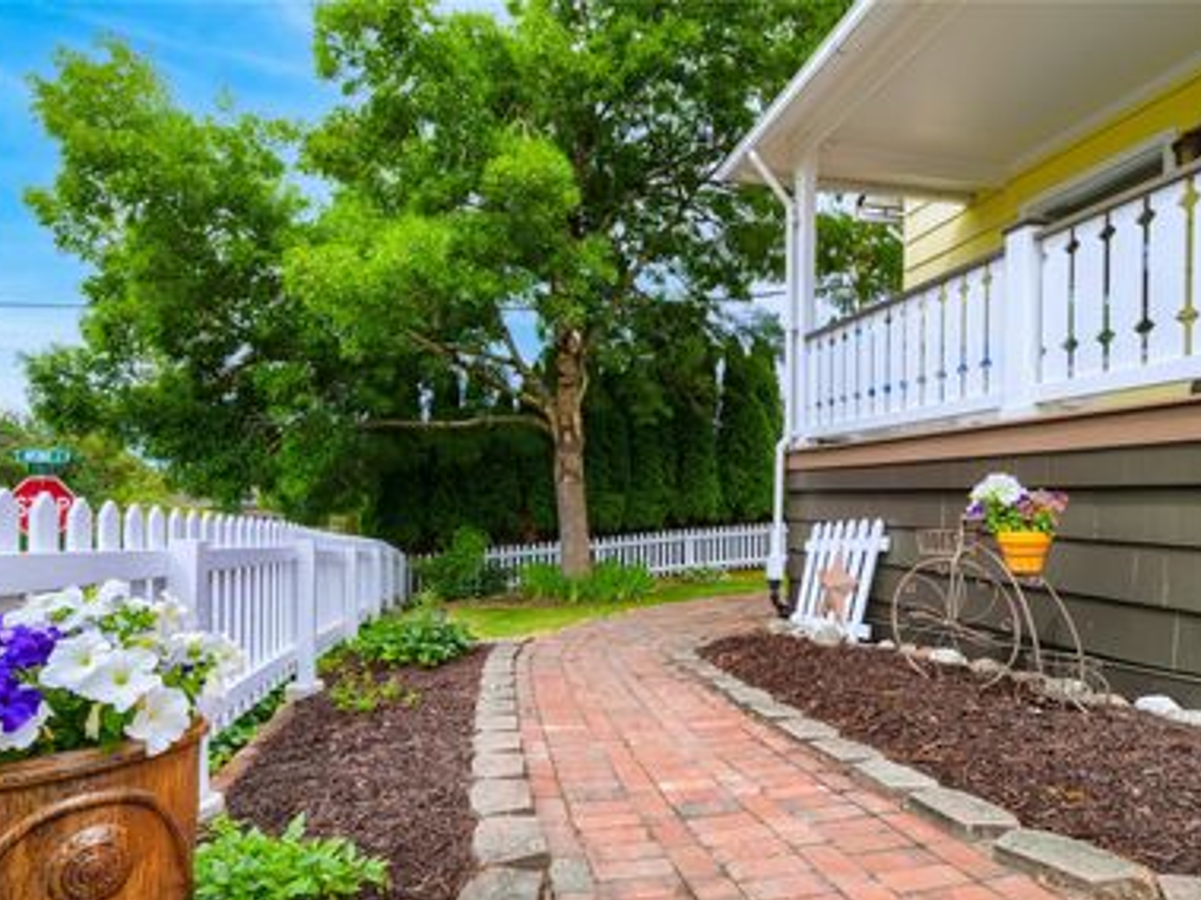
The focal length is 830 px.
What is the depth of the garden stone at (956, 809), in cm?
234.1
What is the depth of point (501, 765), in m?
2.920
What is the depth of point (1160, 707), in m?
3.195
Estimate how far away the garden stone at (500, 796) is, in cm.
258.6
